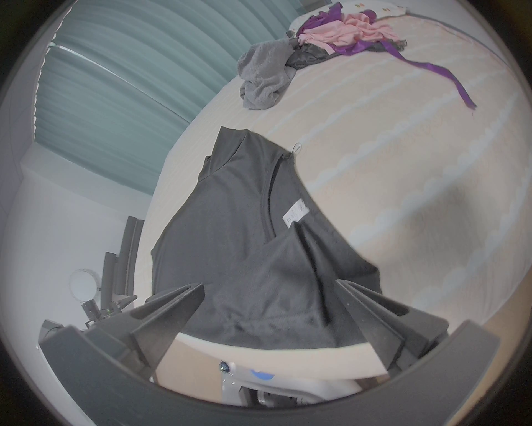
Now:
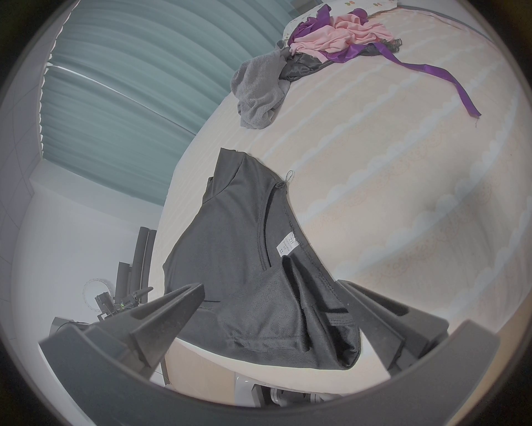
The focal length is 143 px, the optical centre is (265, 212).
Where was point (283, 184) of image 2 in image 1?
[290, 155]
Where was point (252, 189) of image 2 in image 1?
[256, 162]
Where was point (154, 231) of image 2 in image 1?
[142, 221]
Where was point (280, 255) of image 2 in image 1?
[287, 223]
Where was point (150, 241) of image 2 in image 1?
[138, 230]
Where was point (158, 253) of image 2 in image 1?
[145, 240]
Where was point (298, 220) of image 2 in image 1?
[307, 187]
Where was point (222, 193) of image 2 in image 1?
[220, 170]
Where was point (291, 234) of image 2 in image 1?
[300, 201]
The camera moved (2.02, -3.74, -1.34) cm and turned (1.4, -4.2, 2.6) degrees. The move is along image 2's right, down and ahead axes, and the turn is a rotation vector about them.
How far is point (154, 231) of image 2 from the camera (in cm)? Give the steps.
Match in image 1: (142, 221)
Lens distortion: too large to triangulate
Depth by eye ~ 203.2 cm
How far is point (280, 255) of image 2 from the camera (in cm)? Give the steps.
Match in image 1: (287, 223)
Lens distortion: small
Without the rotation = (287, 223) rotated by (-1.4, 4.2, -2.6) degrees = (298, 225)
Disparity in y = 225 - 255 = -30 px
Pixels from centre = 225 - 212 = 13 px
Depth = (focal length * move down - pixels from centre * move ahead) / disparity = (143 * (-3.74) - 13 * (-1.34)) / (-30) = (-534.82 - (-17.42)) / (-30) = -517.4 / (-30) = 17.2 cm
